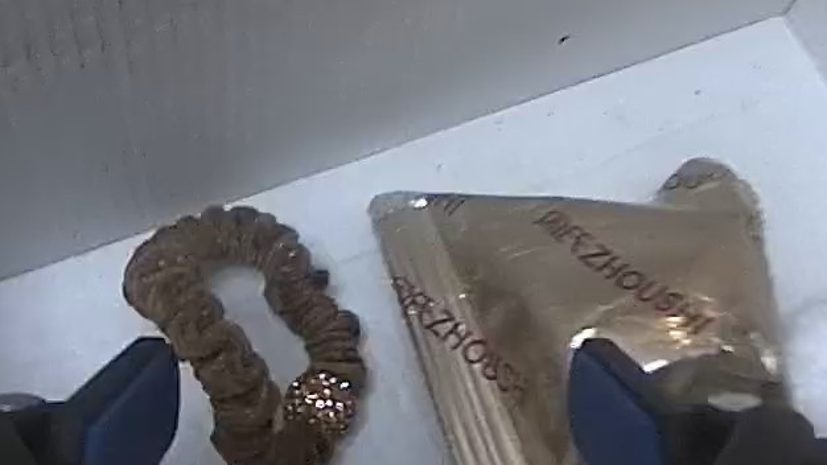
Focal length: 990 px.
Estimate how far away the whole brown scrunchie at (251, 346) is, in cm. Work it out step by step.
Real size: about 6.0 cm
Edge pixels: (185, 215), (330, 457)
Apparent size = sqrt((330 - 185)^2 + (457 - 215)^2) = 282 px
Depth = focal length * real size / apparent size = 990 * 6.0 / 282 = 21.1 cm
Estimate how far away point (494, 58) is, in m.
0.230
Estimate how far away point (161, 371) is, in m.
0.131
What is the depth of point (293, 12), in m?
0.180
